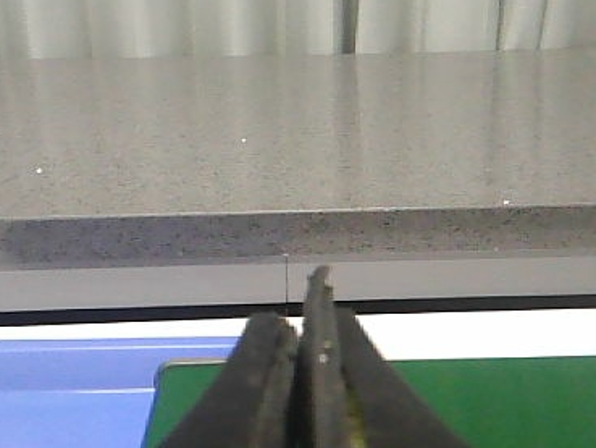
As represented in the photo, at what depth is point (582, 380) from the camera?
18.07 inches

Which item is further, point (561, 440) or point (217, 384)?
point (561, 440)

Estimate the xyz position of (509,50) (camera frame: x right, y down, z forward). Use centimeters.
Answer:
(32.9, -26.9, 122.0)

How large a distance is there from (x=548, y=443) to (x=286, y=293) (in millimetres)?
294

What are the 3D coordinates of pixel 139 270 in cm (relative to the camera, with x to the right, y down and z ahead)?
(-13.0, 3.8, 65.6)

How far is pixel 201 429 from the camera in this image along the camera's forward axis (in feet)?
0.281

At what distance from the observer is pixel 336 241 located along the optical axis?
644 millimetres

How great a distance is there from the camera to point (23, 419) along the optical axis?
548 mm

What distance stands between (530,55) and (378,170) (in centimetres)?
58.4

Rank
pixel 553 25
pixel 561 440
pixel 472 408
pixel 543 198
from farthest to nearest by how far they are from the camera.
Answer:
pixel 553 25 > pixel 543 198 > pixel 472 408 > pixel 561 440

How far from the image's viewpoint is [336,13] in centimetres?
120.3

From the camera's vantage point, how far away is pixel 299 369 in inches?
4.30

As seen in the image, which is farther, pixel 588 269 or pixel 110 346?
pixel 588 269

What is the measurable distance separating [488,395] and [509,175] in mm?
290

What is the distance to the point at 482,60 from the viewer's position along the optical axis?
1.163 m

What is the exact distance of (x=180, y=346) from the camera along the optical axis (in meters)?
0.575

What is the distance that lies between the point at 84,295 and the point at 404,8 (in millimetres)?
759

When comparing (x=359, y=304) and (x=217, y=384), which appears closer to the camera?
(x=217, y=384)

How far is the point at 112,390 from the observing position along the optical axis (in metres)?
0.575

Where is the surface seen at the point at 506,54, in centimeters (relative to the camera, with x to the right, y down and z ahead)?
(31.7, -25.8, 119.5)

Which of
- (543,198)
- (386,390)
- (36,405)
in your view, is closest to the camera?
(386,390)

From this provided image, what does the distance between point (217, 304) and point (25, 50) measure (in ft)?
2.407

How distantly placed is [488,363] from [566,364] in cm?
4.4
